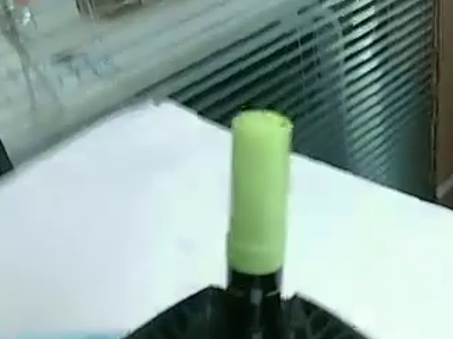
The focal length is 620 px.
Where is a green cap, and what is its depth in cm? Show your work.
Location: (261, 132)
Endpoints: (256, 274), (262, 112)
Apparent size = √((262 - 256)² + (274 - 112)²) = 162 px
Physical size ≈ 3.3 cm
Distance = focal length × physical size / apparent size = 620 × 3.3 / 162 = 12.6 cm
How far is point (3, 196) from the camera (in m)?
0.531
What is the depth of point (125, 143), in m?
0.577
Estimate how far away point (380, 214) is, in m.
0.461
